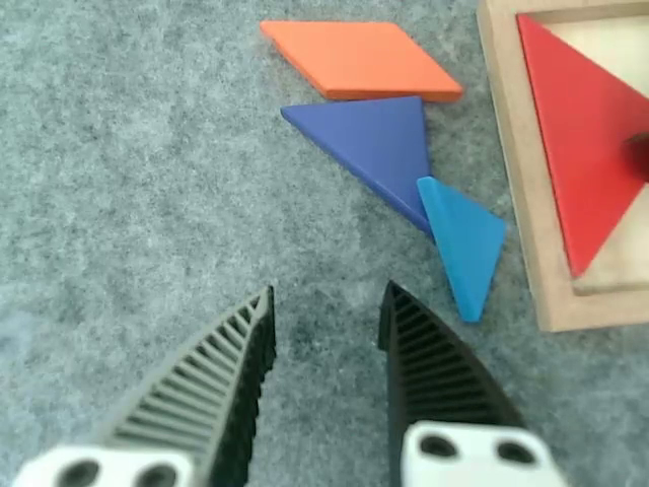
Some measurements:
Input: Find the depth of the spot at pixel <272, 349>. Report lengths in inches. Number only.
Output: 4.9
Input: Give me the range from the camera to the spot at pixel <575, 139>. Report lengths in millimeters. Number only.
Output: 148
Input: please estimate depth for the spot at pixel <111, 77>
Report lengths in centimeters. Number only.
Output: 16.3
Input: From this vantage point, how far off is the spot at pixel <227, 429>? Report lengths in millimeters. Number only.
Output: 84
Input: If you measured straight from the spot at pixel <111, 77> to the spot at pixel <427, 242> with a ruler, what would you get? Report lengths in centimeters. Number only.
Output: 12.5
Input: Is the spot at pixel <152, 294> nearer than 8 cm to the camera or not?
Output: no
